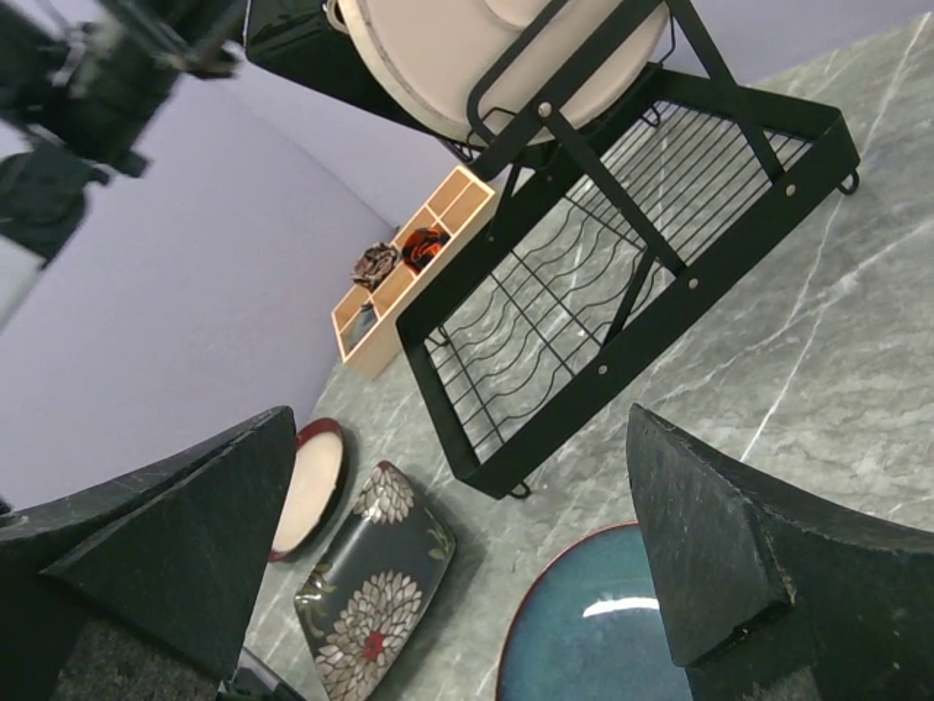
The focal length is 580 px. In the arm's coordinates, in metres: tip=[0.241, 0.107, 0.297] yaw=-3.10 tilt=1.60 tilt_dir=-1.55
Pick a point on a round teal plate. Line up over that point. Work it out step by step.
Round teal plate: pixel (585, 641)
Where the gripper would land: (839, 647)
Gap right in the image ~ -0.151 m
Gap up in the image ~ 0.026 m
Image right, in the arm's axes = (cos(yaw), sin(yaw)) = (cos(-3.10), sin(-3.10)) = (-0.999, -0.042)
Image up, in the arm's axes = (-sin(yaw), cos(yaw)) = (0.042, -0.999)
Move = gap right * image right + gap up * image up = -0.151 * (-0.999, -0.042) + 0.026 * (0.042, -0.999) = (0.152, -0.020) m
New position = tip + move = (0.241, 0.107) + (0.152, -0.020) = (0.393, 0.087) m
Length of the move = sqrt(0.152**2 + (-0.020)**2) = 0.153 m
Lined up before moving (within 0.02 m)? 0.153 >= 0.02, so no
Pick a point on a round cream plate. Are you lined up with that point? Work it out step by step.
Round cream plate: pixel (429, 50)
Where the gripper would land: (839, 647)
Gap right in the image ~ -0.016 m
Gap up in the image ~ 0.242 m
Image right, in the arm's axes = (cos(yaw), sin(yaw)) = (cos(-3.10), sin(-3.10)) = (-0.999, -0.042)
Image up, in the arm's axes = (-sin(yaw), cos(yaw)) = (0.042, -0.999)
Move = gap right * image right + gap up * image up = -0.016 * (-0.999, -0.042) + 0.242 * (0.042, -0.999) = (0.026, -0.241) m
New position = tip + move = (0.241, 0.107) + (0.026, -0.241) = (0.267, -0.134) m
Length of the move = sqrt(0.026**2 + (-0.241)**2) = 0.242 m
Lined up (within 0.02 m)? 0.242 >= 0.02, so no
